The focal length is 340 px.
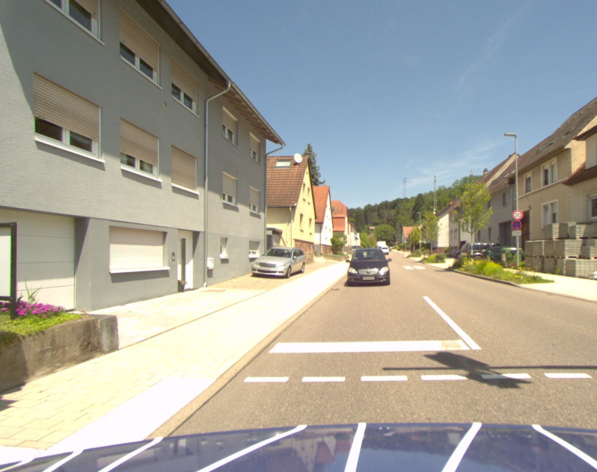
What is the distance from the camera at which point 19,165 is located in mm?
7279

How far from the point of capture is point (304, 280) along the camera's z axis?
55.2 feet

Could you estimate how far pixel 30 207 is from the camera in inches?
292

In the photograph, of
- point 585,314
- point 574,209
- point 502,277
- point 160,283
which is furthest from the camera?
point 574,209

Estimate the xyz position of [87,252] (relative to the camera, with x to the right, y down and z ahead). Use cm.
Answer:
(-451, 41, 859)

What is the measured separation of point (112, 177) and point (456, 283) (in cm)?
1306

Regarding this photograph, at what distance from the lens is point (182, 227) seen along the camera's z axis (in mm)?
12126

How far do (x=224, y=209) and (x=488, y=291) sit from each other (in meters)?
11.0

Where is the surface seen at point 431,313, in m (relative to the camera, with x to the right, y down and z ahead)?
(3.36, 1.95, 7.93)

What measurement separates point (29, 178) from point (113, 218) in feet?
6.73

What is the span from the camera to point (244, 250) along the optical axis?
17.1m

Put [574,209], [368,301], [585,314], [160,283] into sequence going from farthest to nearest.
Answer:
[574,209] → [160,283] → [368,301] → [585,314]

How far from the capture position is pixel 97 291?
8.78m

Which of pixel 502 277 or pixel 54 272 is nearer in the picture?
pixel 54 272

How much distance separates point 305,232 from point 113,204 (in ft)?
69.1

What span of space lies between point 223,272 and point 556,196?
20633 millimetres

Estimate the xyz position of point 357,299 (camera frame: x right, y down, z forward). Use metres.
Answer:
(2.00, 2.10, 10.90)

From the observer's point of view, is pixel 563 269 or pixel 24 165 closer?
pixel 24 165

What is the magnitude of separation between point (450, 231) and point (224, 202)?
4479cm

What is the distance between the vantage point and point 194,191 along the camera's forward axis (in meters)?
13.0

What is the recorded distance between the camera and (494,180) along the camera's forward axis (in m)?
36.9

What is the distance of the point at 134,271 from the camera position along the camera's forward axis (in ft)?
33.2

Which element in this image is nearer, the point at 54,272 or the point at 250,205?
the point at 54,272
